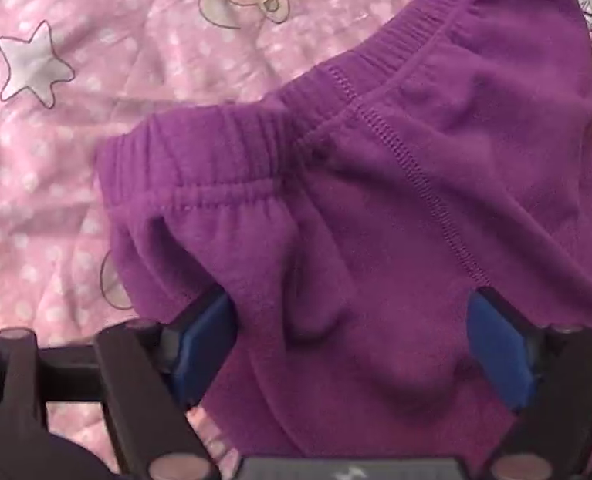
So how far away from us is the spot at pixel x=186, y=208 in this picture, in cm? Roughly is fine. 15 cm
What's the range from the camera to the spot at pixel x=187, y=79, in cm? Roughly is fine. 19 cm
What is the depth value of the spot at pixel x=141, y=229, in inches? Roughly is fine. 6 in
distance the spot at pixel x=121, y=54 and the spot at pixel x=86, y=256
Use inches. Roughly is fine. 3 in
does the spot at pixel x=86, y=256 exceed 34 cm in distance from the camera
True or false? false
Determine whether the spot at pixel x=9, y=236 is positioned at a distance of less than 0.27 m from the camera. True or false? true
